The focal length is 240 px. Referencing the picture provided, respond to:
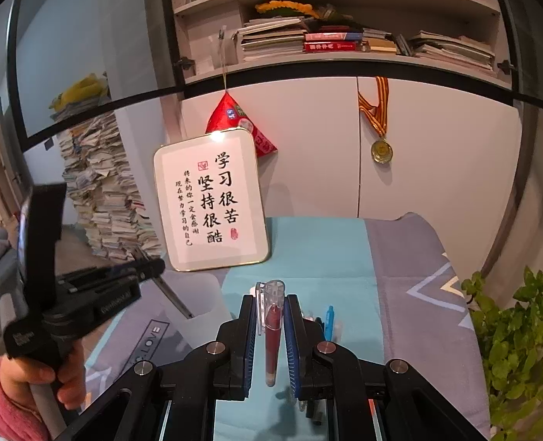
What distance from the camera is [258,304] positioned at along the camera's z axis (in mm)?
115

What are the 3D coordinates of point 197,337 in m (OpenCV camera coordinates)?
(-0.085, 0.132, 0.239)

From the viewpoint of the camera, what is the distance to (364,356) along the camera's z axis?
24.4 centimetres

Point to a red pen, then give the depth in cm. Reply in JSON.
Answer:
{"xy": [273, 332], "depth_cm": 11.3}

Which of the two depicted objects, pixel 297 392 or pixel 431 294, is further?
pixel 431 294

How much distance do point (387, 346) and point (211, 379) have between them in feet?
0.901

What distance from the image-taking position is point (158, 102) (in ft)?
1.941

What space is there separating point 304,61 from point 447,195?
0.546 meters

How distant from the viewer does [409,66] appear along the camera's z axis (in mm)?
443

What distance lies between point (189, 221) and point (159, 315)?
17.3cm

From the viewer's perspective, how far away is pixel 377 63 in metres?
0.469

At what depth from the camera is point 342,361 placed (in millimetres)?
67

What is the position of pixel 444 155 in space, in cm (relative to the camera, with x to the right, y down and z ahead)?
(47.2, -19.0, 51.1)

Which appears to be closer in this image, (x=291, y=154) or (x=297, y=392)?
(x=297, y=392)

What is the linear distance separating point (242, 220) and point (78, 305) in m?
0.321

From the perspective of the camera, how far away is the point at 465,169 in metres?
0.505

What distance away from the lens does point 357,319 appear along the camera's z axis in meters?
0.294

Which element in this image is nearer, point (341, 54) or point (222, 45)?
point (341, 54)
